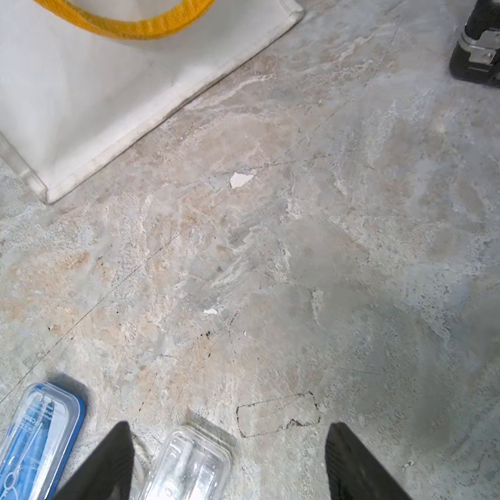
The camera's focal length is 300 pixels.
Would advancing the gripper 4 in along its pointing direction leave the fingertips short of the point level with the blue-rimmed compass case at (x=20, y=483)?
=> no
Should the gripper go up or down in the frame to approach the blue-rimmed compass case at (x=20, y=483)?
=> down
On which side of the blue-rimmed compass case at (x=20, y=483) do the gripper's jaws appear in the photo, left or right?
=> right
